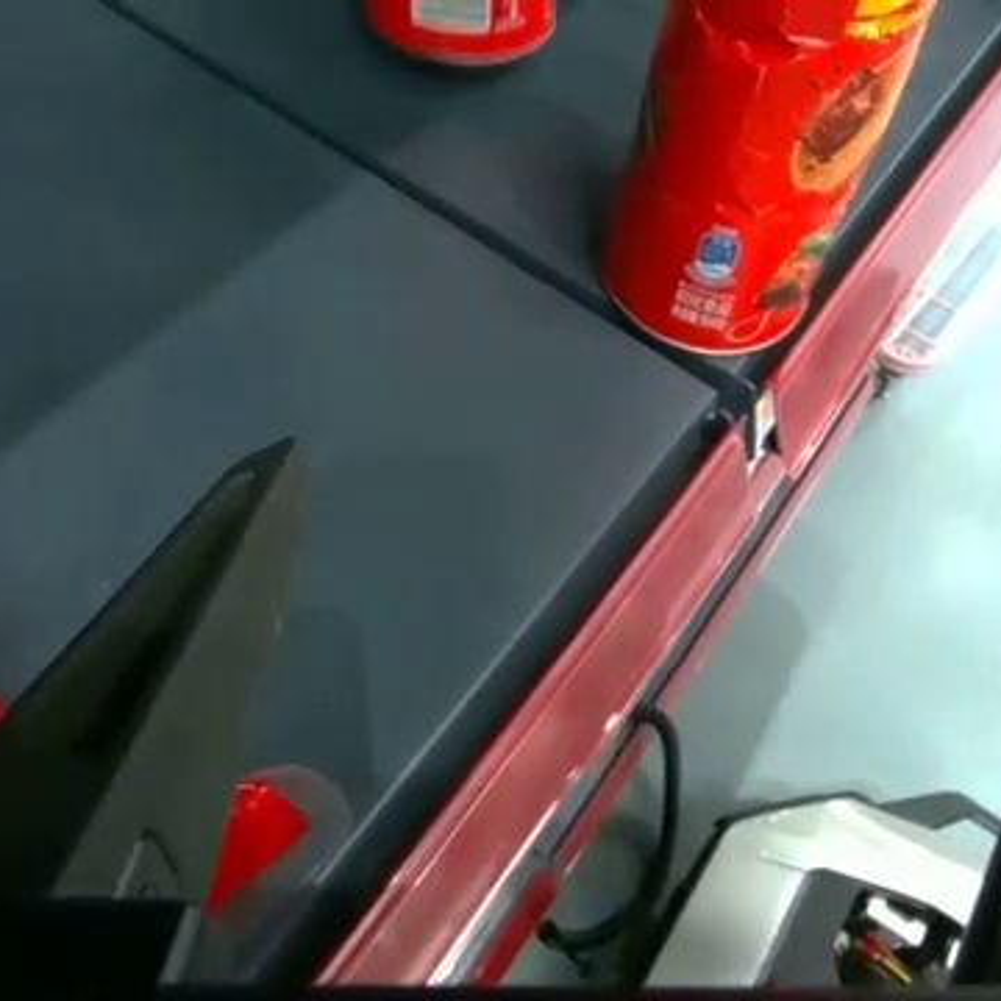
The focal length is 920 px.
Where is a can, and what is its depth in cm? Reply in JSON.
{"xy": [777, 70], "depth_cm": 21.0}
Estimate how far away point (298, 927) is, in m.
0.189
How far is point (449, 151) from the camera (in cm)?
30.5
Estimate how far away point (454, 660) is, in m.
0.221
